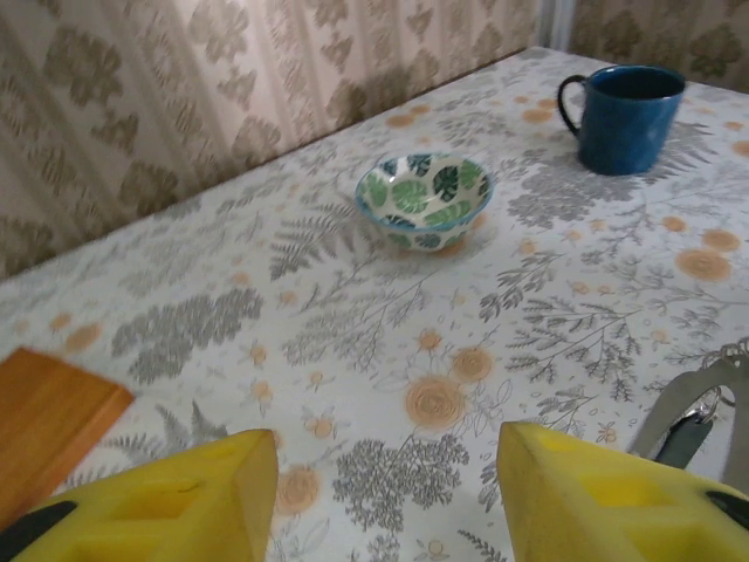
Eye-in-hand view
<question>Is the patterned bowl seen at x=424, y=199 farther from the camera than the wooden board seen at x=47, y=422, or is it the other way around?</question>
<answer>The patterned bowl</answer>
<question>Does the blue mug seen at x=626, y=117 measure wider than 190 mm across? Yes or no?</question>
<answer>No</answer>
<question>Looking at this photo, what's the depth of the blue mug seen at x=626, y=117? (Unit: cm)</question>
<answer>About 43.2 cm</answer>
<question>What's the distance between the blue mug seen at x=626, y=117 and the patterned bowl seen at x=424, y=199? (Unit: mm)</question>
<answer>About 207 mm</answer>
